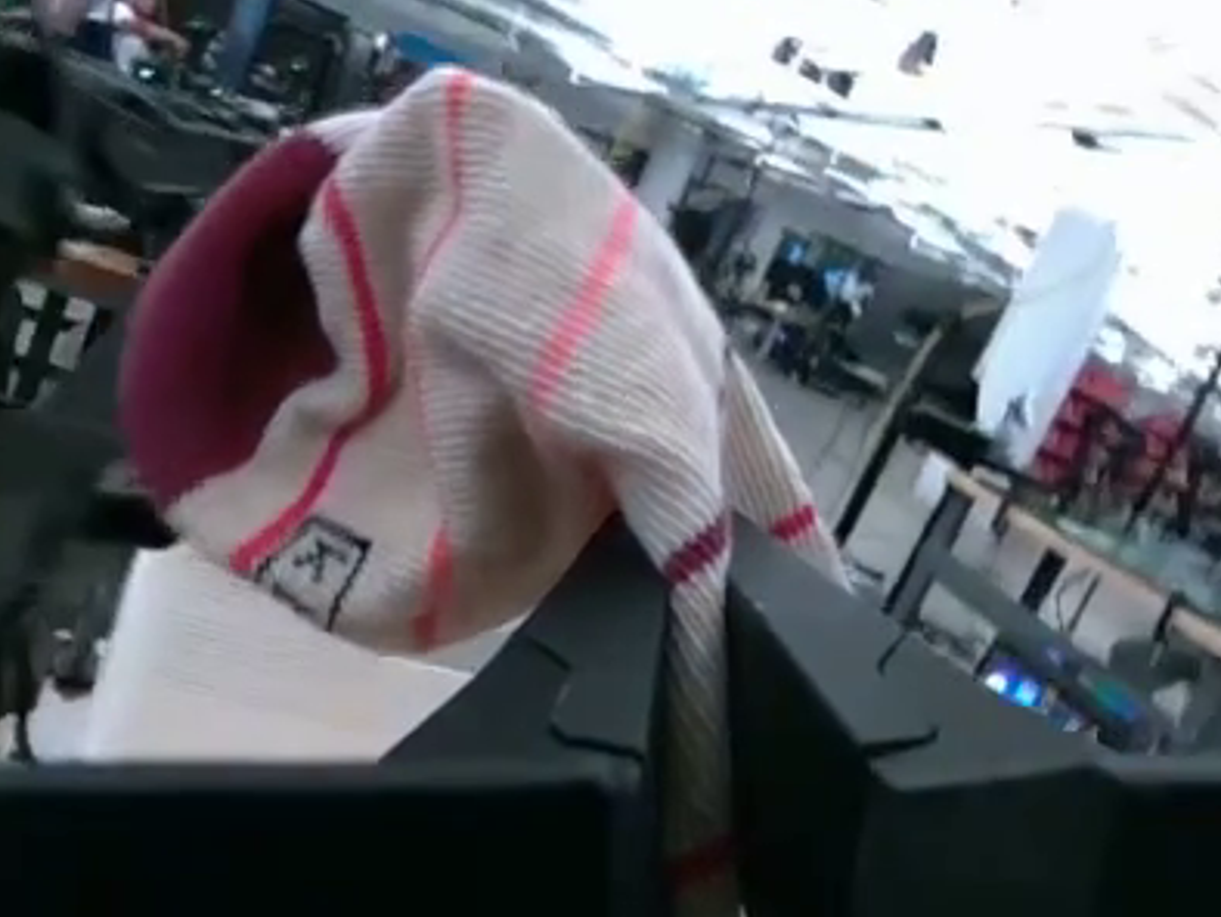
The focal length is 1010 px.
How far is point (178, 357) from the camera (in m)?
0.13
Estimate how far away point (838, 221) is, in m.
4.91
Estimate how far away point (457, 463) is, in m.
0.11
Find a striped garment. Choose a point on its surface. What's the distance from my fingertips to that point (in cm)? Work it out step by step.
Where the fingertips would meet: at (672, 568), depth ≈ 10.9 cm
Striped garment: at (435, 379), depth ≈ 10.7 cm
Forward = object depth - fingertip depth = 10.7 - 10.9 = -0.2 cm
Right of the fingertips ≈ -2.5 cm
Down from the fingertips ≈ -2.0 cm
Distance = sqrt(forward^2 + right^2 + down^2) = sqrt((-0.2)^2 + (-2.5)^2 + (-2.0)^2) = 3.2 cm
